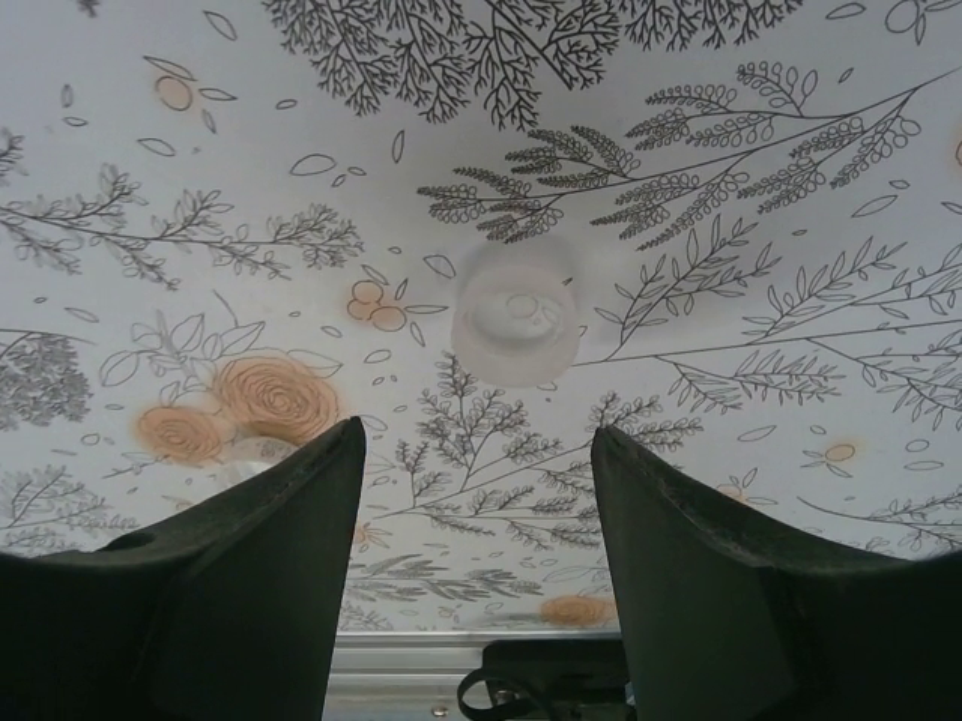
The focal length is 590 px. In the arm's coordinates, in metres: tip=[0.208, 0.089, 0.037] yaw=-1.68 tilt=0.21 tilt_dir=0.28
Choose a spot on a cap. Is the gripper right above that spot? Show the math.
Cap: at (516, 313)
Where the gripper would land: (486, 364)
Gap right in the image ≈ 0.008 m
Gap up in the image ≈ 0.018 m
Image right, in the arm's axes = (cos(yaw), sin(yaw)) = (cos(-1.68), sin(-1.68)) = (-0.109, -0.994)
Image up, in the arm's axes = (-sin(yaw), cos(yaw)) = (0.994, -0.109)
Move = gap right × image right + gap up × image up = 0.008 × (-0.109, -0.994) + 0.018 × (0.994, -0.109) = (0.017, -0.010) m
Goal = tip + move = (0.208, 0.089) + (0.017, -0.010) = (0.225, 0.079) m
Length of the move = √(0.017² + (-0.010)²) = 0.01972 m
Lined up (within 0.02 m)? 0.01972 < 0.02, so yes
